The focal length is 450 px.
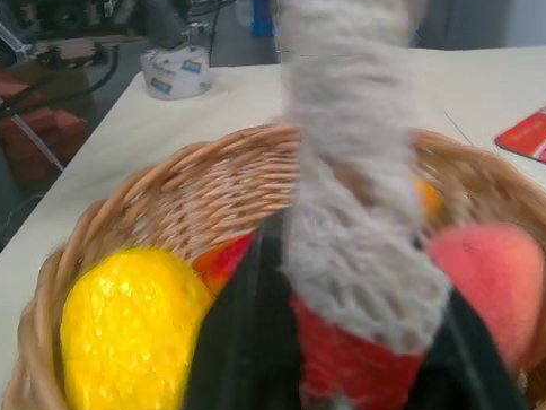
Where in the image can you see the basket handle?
[351,193]

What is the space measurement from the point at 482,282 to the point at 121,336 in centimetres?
11.1

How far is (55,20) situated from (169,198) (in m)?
0.109

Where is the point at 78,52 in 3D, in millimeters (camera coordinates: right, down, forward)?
(-106, -83, 241)

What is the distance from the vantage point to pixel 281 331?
6.3 centimetres

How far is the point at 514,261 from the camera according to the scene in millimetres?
146

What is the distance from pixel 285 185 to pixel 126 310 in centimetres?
12.9

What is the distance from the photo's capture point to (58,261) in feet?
0.538

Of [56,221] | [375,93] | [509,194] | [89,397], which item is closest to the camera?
[375,93]

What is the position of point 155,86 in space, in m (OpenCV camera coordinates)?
(-0.154, -0.155, 0.581)

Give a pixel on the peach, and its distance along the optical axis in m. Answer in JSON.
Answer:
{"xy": [491, 289], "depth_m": 0.138}

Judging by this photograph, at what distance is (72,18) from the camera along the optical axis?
0.747 feet

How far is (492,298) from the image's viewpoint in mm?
138

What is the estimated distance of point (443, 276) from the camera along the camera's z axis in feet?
0.215

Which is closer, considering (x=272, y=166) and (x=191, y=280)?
(x=191, y=280)

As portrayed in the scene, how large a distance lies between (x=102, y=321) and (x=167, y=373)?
0.025 metres

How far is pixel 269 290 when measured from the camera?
0.223 ft

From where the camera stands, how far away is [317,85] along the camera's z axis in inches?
2.50
